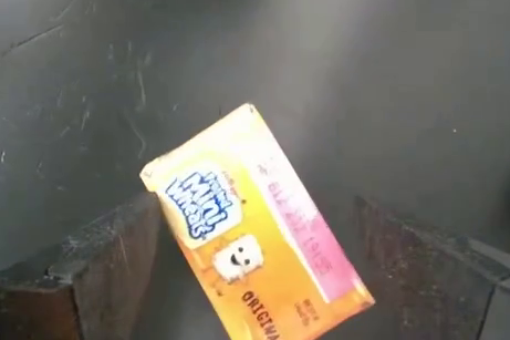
State the gripper-frame displacement from the fingertips to the orange cereal box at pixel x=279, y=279. I need it in cm. Round it.
right by 1, down by 2, back by 1

